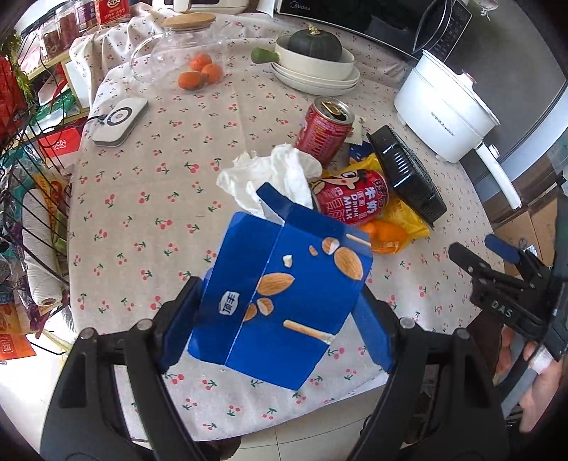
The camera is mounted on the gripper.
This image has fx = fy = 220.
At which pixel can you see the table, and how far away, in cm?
(142,220), 19.5 centimeters
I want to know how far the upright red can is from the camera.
20.1 centimeters
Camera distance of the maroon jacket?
no maroon jacket in view
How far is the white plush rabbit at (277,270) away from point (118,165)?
not in the image
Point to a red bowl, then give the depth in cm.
not in this picture
